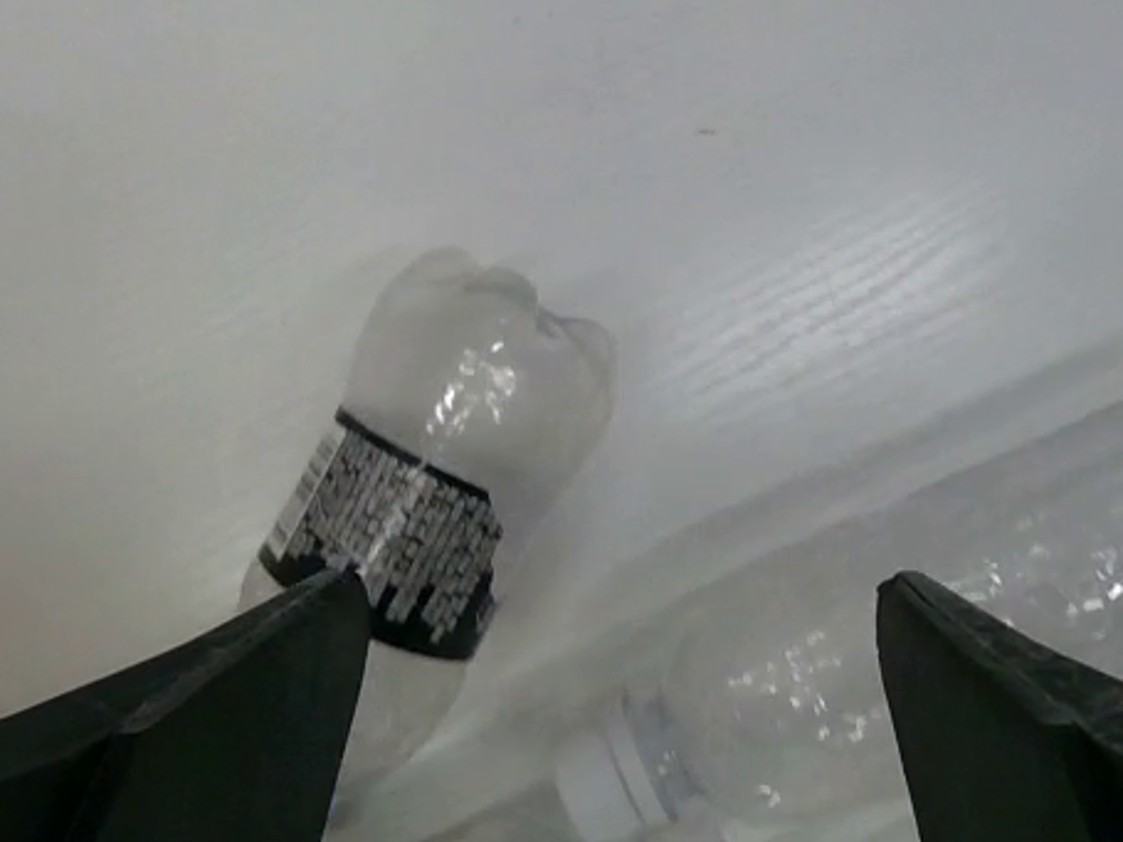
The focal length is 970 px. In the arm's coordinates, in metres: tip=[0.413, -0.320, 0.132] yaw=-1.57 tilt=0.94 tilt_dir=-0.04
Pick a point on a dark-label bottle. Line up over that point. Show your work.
Dark-label bottle: pixel (418, 519)
Spot straight below the gripper: (612, 557)
Gap right in the picture ≈ -0.043 m
Gap up in the picture ≈ 0.010 m
Picture right, in the arm's axes = (cos(yaw), sin(yaw)) = (cos(-1.57), sin(-1.57)) = (0.001, -1.000)
Picture up, in the arm's axes = (-sin(yaw), cos(yaw)) = (1.000, 0.001)
Move = gap right × picture right + gap up × picture up = -0.043 × (0.001, -1.000) + 0.010 × (1.000, 0.001) = (0.010, 0.043) m
Target = tip + move = (0.413, -0.320) + (0.010, 0.043) = (0.423, -0.277) m
Distance to move = √(0.010² + 0.043²) = 0.044 m
Lined up before moving (within 0.02 m)? 0.044 ≥ 0.02, so no
